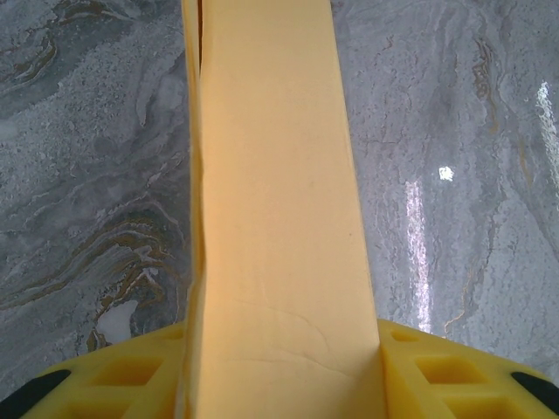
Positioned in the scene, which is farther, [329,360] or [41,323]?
[41,323]

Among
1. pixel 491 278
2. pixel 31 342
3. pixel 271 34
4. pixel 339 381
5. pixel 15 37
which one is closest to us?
pixel 339 381

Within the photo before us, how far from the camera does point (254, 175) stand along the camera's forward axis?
0.262ft

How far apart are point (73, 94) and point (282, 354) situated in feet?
0.676

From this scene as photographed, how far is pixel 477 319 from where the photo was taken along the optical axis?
0.181 meters

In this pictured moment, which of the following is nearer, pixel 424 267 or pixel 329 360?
pixel 329 360

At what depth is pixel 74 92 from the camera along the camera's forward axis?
0.661 ft

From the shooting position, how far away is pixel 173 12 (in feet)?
0.739

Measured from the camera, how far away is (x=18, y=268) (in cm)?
16.9

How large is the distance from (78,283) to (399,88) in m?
0.219

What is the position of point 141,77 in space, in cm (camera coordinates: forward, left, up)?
(20.8, 8.7, 8.1)

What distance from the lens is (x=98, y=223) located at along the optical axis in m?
0.179

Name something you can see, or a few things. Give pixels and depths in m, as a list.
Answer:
- paper box (272, 193): 0.079 m

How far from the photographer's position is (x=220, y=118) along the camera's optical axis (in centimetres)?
8.5

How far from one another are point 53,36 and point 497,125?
0.943 ft

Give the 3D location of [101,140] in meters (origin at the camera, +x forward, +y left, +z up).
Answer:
(0.194, 0.104, 0.040)

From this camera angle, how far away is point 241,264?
73 millimetres

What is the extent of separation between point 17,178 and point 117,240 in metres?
0.066
